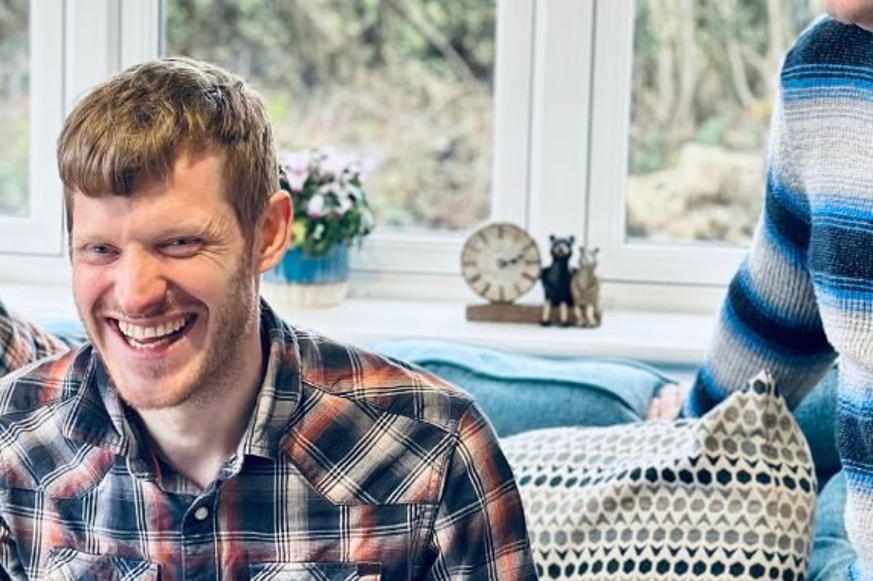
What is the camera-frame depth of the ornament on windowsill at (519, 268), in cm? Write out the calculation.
Edge pixels: (461, 274), (597, 274)
Actual size across the view ≈ 23.7 cm
Apparent size = 597 - 461 = 136 px
Focal length ≈ 1670 px
Depth = focal length · actual size / apparent size = 1670 · 23.7 / 136 = 291.0 cm
